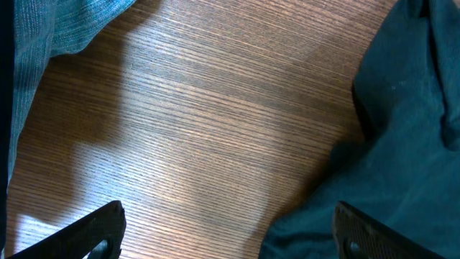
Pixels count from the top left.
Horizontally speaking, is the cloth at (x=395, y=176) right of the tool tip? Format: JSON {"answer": true}
